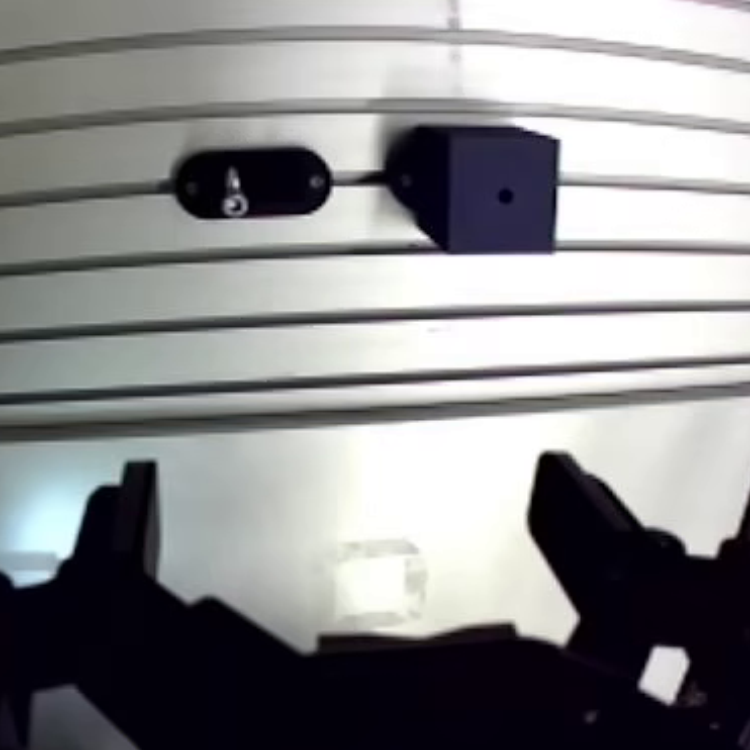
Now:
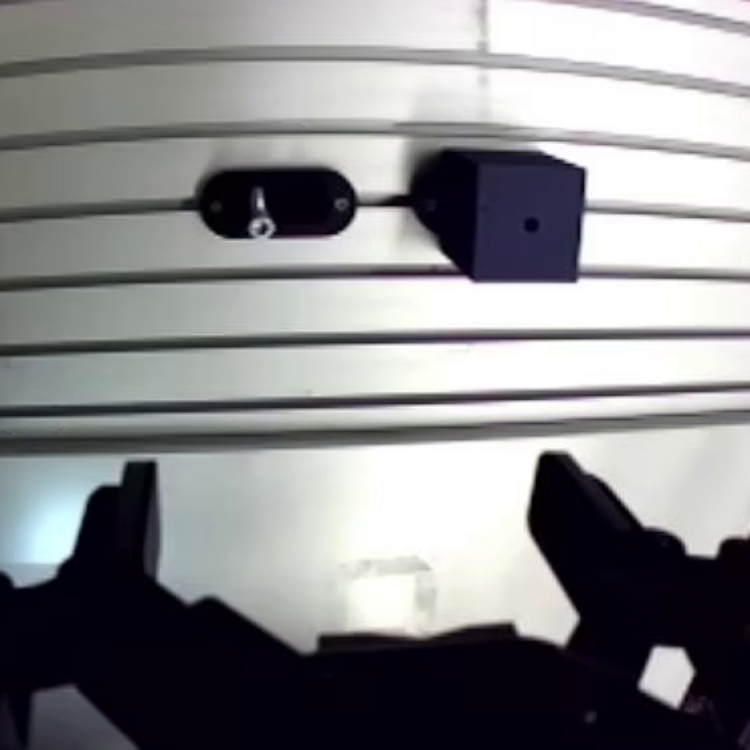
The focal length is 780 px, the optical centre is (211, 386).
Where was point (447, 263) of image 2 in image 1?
[425, 239]
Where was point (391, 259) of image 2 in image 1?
[369, 237]
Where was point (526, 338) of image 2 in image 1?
[508, 314]
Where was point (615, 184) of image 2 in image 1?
[590, 157]
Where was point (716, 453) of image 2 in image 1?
[705, 430]
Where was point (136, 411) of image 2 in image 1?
[119, 395]
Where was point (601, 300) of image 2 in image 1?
[580, 274]
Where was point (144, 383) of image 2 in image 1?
[126, 367]
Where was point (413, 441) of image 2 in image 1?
[397, 420]
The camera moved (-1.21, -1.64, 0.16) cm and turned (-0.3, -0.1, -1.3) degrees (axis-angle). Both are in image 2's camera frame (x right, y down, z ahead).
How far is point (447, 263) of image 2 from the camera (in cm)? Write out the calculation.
Same point in image 1: (425, 239)
Lens distortion: too large to triangulate
Depth ≈ 52.9 cm
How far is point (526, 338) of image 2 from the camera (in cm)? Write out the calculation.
Same point in image 1: (508, 314)
Lens distortion: too large to triangulate
Depth ≈ 55.1 cm
